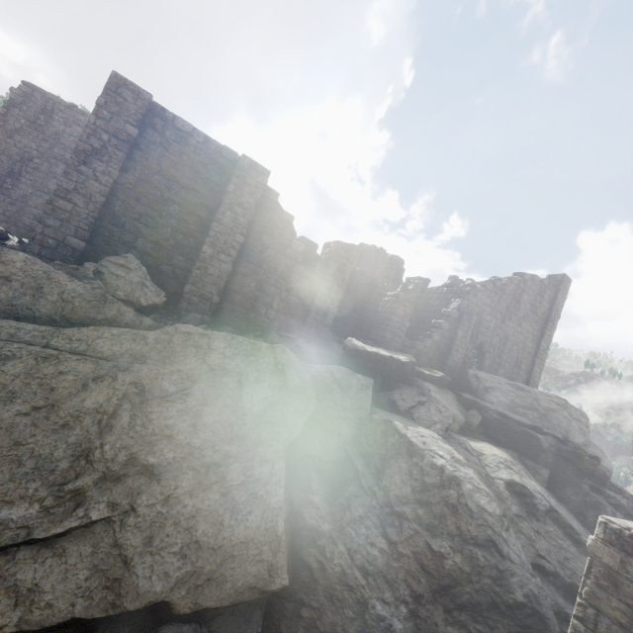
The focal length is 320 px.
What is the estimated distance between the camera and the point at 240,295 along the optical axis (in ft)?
44.0

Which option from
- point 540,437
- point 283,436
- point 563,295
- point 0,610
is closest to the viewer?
point 0,610

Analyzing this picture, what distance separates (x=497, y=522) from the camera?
24.4ft

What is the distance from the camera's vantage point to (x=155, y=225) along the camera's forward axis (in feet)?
38.6

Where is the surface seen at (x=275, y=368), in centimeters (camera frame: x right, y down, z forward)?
(-120, 151, 922)

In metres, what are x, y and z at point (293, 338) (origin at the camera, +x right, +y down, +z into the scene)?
(-0.98, 0.94, 13.32)

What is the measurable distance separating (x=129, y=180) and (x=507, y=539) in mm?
15556

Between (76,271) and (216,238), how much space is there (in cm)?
478

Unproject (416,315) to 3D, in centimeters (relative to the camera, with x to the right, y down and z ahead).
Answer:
(743, -11, 2344)

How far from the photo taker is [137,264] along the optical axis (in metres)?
9.88

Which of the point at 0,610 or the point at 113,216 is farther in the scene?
the point at 113,216

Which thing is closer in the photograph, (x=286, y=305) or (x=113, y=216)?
(x=113, y=216)

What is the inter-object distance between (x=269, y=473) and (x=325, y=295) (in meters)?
8.83

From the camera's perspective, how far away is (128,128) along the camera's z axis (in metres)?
10.9

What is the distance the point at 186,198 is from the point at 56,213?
407 cm

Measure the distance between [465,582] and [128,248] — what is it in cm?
1367

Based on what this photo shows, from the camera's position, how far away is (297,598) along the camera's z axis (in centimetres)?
749

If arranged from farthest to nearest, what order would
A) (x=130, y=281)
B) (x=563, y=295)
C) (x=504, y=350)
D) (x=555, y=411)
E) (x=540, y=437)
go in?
(x=563, y=295) → (x=504, y=350) → (x=555, y=411) → (x=540, y=437) → (x=130, y=281)

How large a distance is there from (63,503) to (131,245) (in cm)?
833

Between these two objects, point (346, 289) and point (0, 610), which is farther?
point (346, 289)

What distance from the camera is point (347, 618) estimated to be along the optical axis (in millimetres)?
6906

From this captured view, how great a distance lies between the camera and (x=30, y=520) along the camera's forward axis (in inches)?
235

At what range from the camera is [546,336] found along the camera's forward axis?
2438 centimetres
